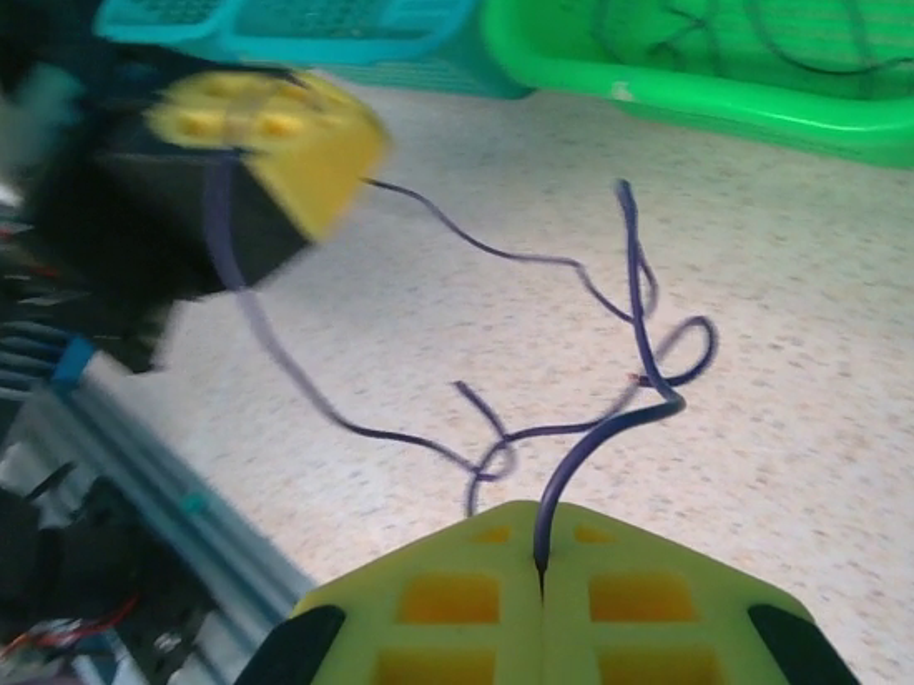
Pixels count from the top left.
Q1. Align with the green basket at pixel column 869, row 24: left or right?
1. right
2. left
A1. 1. right

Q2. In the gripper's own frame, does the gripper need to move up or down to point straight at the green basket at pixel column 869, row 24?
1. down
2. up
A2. 2. up

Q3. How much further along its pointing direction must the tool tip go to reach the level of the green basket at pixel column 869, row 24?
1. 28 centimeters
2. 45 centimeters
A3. 1. 28 centimeters

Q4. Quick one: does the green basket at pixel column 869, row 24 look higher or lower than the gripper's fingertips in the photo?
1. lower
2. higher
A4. 2. higher

